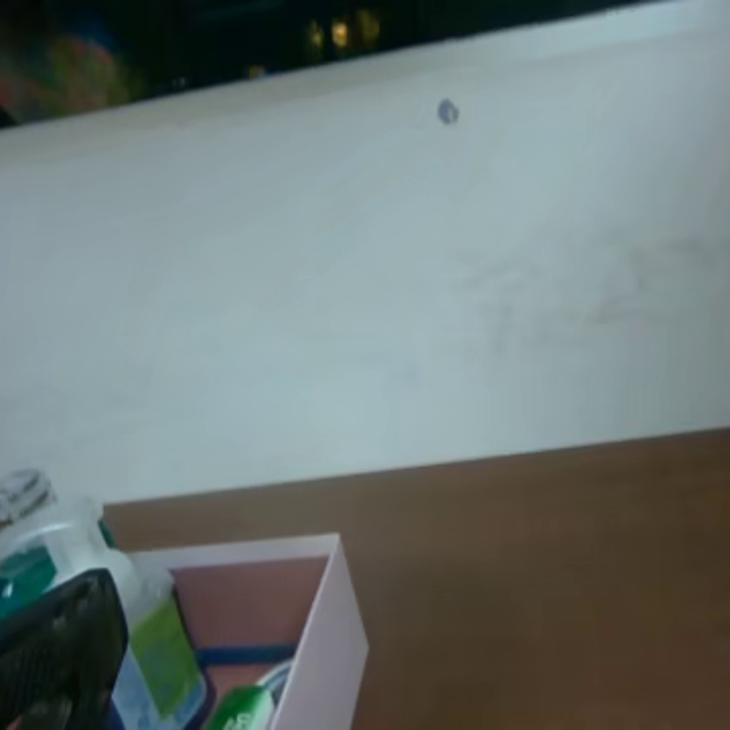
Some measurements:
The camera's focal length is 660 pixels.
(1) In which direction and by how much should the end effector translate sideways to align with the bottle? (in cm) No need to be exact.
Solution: left 20 cm
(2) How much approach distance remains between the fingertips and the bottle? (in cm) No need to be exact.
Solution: ~19 cm
